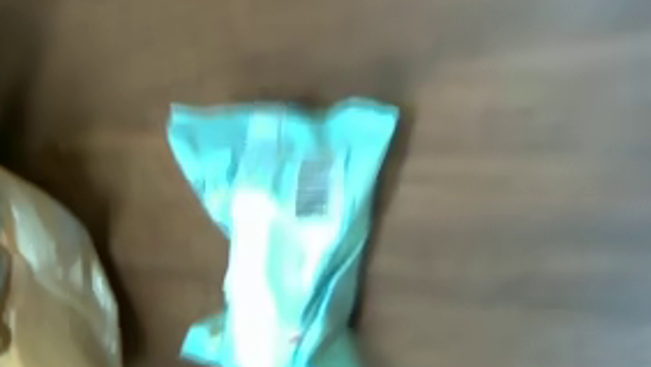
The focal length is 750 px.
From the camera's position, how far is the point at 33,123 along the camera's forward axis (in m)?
0.392

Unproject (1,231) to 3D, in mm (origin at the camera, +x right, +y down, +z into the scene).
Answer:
(-150, 22, 338)

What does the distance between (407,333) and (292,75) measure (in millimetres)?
112

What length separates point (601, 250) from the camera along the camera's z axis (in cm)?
24.7

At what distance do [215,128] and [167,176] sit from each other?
0.075 metres

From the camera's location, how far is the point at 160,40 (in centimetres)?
32.3

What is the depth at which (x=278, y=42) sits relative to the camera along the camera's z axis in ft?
0.949

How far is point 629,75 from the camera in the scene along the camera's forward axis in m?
0.225

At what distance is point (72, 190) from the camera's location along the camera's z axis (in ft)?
1.283

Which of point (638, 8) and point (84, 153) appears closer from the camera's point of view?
point (638, 8)

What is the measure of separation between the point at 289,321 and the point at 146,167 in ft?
0.389

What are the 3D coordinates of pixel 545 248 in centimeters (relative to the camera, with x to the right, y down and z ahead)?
(7.4, 2.1, 25.7)

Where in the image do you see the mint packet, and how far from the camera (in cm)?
(278, 255), 27.4 cm

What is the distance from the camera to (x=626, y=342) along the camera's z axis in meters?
0.253

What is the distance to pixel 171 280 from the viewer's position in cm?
37.0

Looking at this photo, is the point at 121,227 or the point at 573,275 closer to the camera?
the point at 573,275

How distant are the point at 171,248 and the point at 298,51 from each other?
12.9cm
